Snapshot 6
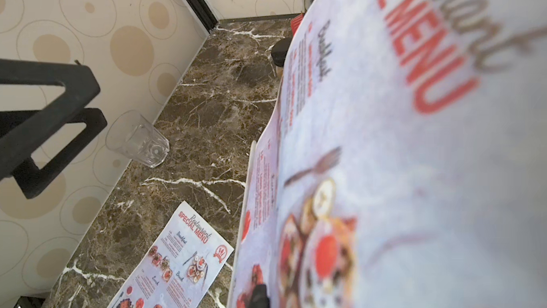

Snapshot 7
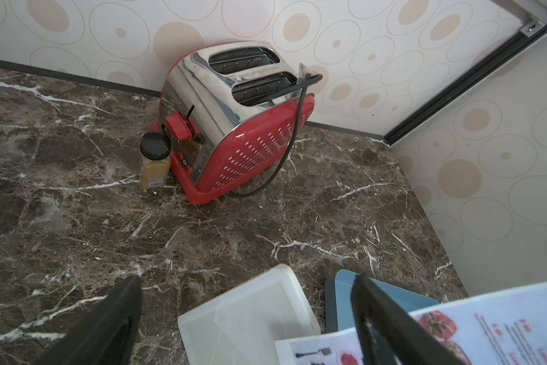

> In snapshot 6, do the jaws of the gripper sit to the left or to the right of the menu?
right
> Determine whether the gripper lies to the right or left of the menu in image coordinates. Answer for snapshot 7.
left
